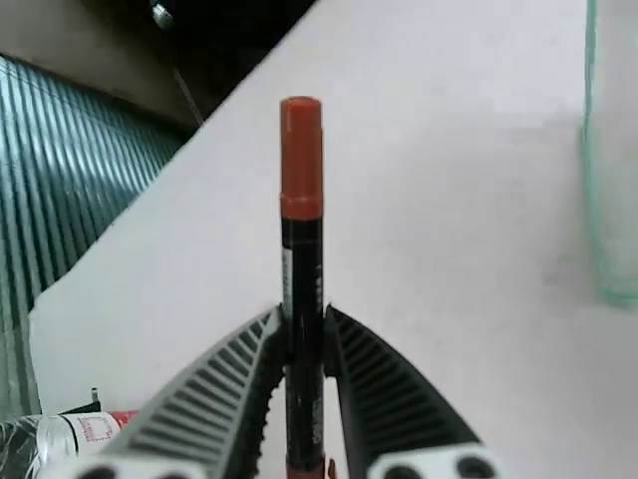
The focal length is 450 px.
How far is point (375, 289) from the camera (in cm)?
35.2
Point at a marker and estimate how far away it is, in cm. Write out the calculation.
Location: (302, 144)
Edges: (283, 288), (322, 287)
Apparent size = sqrt((322 - 283)^2 + (288 - 287)^2) = 39 px
Physical size ≈ 1.0 cm
Depth = focal length * physical size / apparent size = 450 * 1.0 / 39 = 11.5 cm
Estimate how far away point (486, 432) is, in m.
0.291
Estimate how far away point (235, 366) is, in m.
0.102
